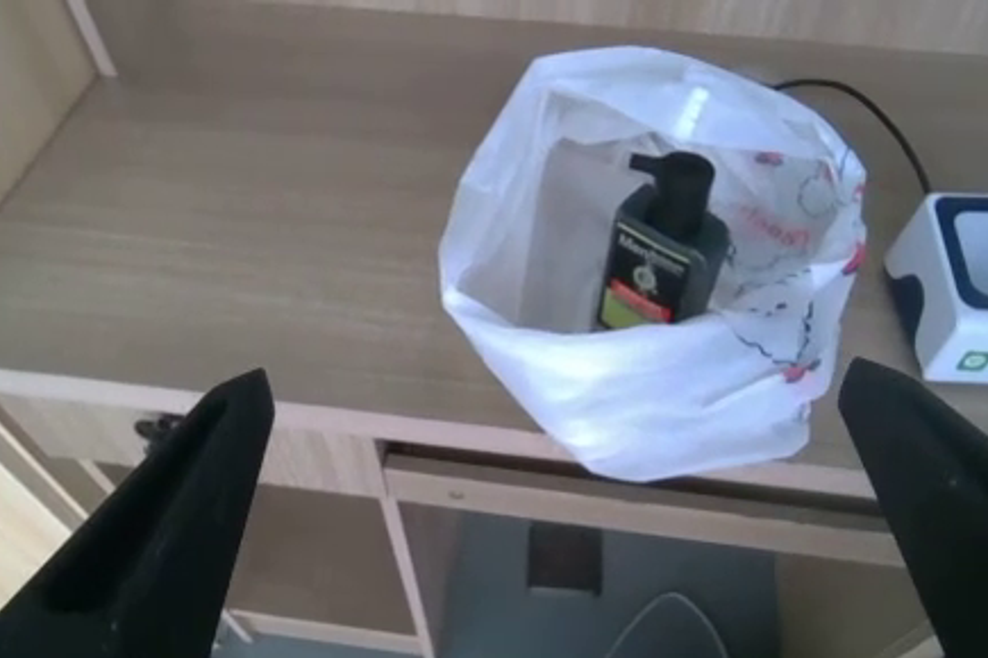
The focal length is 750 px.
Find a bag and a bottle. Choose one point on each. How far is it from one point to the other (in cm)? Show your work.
Bag: pixel (668, 400), depth ≈ 40.1 cm
Bottle: pixel (668, 257), depth ≈ 42.7 cm
Difference across the image ≈ 8.3 cm
Depth difference = 42.7 - 40.1 = 2.6 cm
Distance = √(difference across the image² + depth difference²) = √(8.3² + 2.6²) = 8.7 cm
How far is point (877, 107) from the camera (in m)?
0.640
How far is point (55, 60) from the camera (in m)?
0.617
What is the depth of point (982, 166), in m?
0.612
